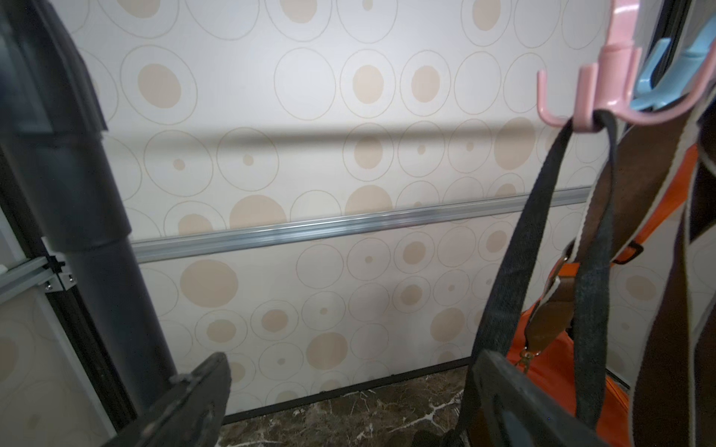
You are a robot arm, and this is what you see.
Do you know how far the fingertips are from the pink hook near x=608, y=78 (inches)?
Answer: Approx. 7.0 inches
